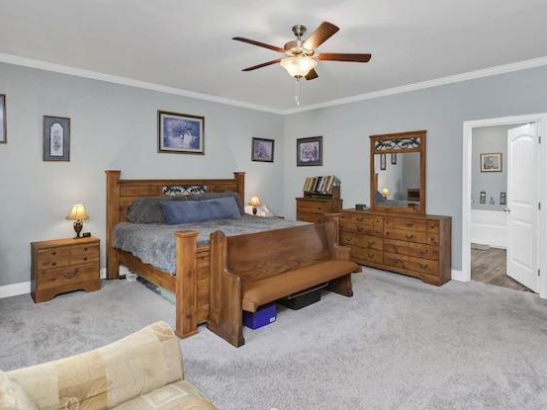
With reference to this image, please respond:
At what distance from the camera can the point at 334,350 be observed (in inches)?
106

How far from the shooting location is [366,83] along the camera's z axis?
15.4 ft

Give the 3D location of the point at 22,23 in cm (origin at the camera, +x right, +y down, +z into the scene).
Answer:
(-213, -155, 298)

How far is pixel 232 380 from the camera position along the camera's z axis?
2300 mm

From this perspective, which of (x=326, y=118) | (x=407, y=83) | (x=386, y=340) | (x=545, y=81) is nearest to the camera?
(x=386, y=340)

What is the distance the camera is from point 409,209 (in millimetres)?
4878

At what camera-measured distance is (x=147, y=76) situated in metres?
4.47

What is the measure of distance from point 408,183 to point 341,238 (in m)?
1.27

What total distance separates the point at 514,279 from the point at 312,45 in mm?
4030

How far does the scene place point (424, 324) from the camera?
3.14 m

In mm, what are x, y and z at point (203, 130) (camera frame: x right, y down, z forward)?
(-1099, -1166, 5464)

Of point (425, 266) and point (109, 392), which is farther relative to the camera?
point (425, 266)

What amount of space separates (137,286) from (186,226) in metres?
1.00

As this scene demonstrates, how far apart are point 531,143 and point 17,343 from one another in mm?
5511

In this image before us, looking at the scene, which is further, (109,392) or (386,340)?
(386,340)

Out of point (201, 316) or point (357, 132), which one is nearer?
point (201, 316)

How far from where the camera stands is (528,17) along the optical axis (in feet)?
9.08

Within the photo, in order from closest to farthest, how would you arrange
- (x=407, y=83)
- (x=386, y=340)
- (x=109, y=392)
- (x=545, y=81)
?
1. (x=109, y=392)
2. (x=386, y=340)
3. (x=545, y=81)
4. (x=407, y=83)

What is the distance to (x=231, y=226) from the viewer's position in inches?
159

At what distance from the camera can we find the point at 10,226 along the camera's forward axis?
389 cm

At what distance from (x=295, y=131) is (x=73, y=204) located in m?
3.86

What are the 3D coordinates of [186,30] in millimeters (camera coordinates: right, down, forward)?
(-767, -1547, 3073)

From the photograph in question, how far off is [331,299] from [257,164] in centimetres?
319
